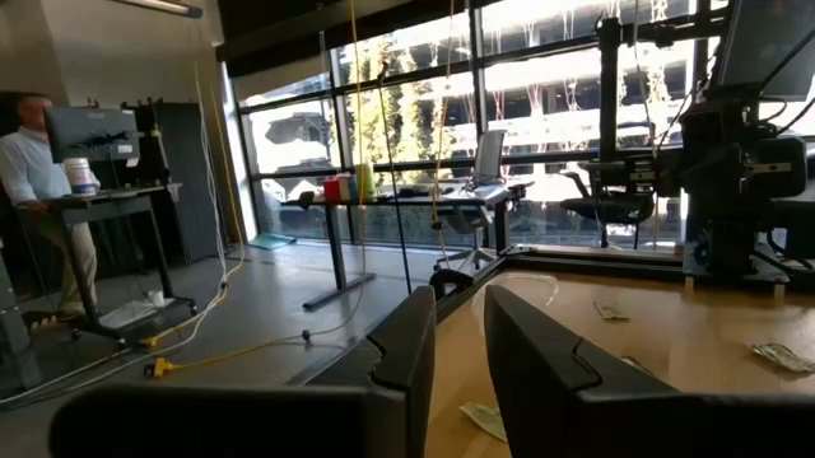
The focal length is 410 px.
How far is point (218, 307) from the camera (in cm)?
297.5
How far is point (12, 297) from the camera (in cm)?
206.9
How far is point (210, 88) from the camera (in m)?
4.143
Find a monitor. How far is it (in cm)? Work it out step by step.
Position in the image: (92, 132)
Edge pixels: (91, 108), (93, 159)
Apparent size = √((93 - 91)² + (159 - 108)²) = 51 px
Actual size ≈ 29.7 cm
Depth = focal length · actual size / apparent size = 410 · 29.7 / 51 = 238.8 cm
